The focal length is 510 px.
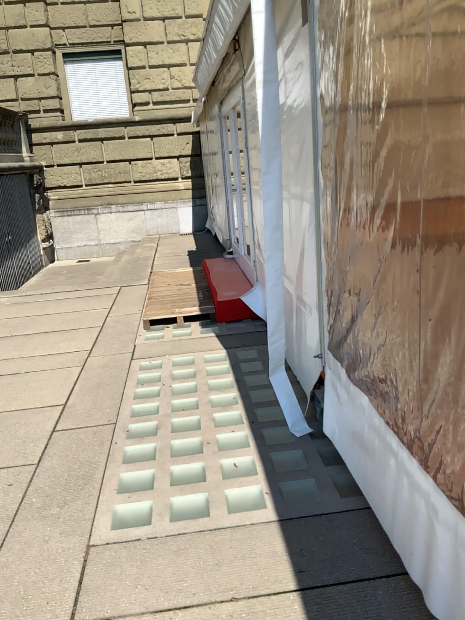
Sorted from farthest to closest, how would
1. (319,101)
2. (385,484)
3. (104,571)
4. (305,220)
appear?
(305,220), (319,101), (104,571), (385,484)

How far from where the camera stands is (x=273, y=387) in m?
3.11

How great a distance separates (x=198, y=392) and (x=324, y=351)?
1.13 metres

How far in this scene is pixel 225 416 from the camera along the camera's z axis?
3.25 m

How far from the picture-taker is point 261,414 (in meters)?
3.21

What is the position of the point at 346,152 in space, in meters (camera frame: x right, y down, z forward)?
(0.57, -0.74, 2.53)

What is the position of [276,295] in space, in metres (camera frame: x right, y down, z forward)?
(0.26, -0.04, 2.98)

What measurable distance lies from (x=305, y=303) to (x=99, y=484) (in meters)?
1.47

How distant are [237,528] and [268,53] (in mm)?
2338

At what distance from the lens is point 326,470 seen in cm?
262

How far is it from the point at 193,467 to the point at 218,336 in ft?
6.99

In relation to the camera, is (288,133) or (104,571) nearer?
(104,571)

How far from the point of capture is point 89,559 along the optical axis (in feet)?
7.02

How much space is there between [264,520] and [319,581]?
0.40m

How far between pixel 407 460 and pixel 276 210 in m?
1.59

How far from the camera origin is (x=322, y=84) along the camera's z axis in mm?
2553

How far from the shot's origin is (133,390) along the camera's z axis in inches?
148

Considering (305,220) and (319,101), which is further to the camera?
(305,220)

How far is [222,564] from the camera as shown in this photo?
206cm

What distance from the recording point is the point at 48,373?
165 inches

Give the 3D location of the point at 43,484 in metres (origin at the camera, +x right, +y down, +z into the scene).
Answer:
(-0.99, 0.95, 2.69)

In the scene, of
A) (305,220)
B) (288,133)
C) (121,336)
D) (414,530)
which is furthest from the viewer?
(121,336)

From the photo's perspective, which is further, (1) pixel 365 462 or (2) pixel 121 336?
(2) pixel 121 336
